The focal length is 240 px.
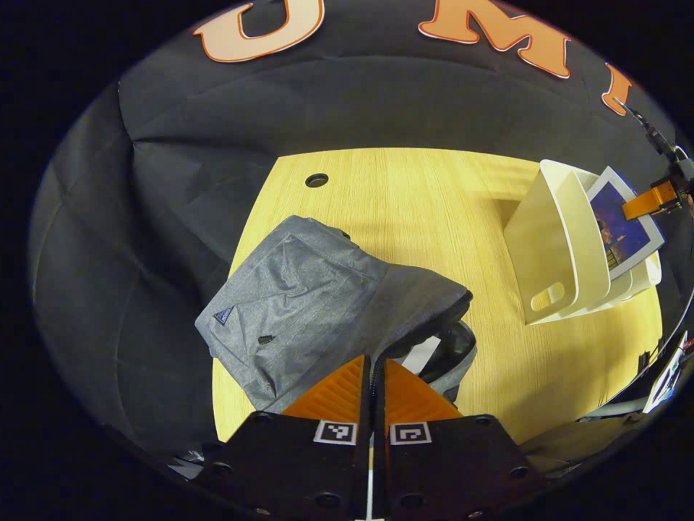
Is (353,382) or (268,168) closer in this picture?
(353,382)

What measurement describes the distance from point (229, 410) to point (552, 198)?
64.3 cm

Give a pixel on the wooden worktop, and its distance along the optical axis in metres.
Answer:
[416,209], 0.448 metres

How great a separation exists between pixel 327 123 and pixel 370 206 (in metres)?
0.285

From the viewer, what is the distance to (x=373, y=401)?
0.091m

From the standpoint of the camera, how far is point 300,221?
1.371 ft

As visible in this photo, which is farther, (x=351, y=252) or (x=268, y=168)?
(x=268, y=168)

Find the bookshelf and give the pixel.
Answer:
[553, 253]

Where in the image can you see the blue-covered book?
[622, 232]

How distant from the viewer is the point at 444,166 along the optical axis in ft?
1.686

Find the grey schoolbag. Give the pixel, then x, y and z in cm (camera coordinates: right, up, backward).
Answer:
[314,304], at (-5.0, -7.4, -33.7)

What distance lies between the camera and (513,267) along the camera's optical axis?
0.352 m

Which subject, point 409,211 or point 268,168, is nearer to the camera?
point 409,211

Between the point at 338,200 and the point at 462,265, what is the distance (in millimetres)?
295

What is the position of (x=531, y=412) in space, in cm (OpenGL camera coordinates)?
(29.8, -28.9, -20.5)

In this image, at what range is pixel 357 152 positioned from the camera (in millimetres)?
579

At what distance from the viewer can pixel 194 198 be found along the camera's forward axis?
2.138ft

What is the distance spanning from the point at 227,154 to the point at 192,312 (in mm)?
620

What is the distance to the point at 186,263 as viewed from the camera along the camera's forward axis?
74.9 centimetres

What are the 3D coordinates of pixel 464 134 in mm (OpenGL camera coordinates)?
(303, 391, -476)

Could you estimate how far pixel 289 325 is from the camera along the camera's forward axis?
1.068ft
